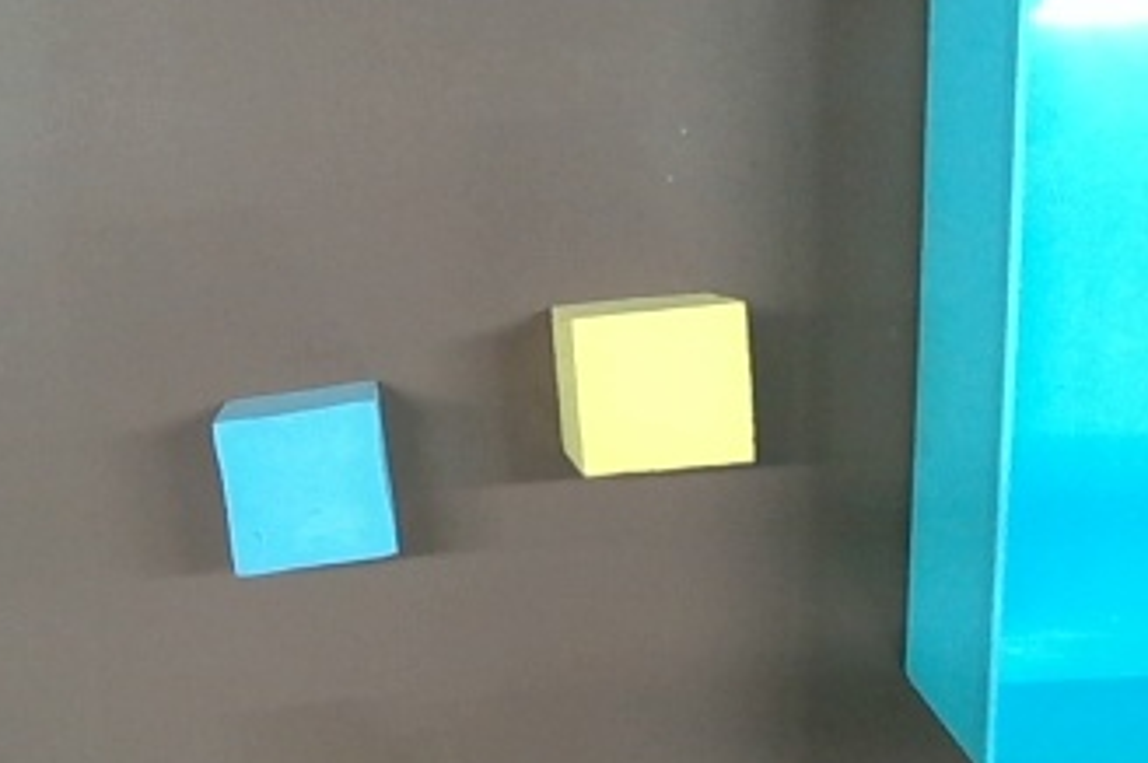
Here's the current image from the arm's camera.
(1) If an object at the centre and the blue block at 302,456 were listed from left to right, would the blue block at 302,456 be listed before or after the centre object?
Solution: before
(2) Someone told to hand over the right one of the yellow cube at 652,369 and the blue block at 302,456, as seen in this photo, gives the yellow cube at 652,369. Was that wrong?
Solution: no
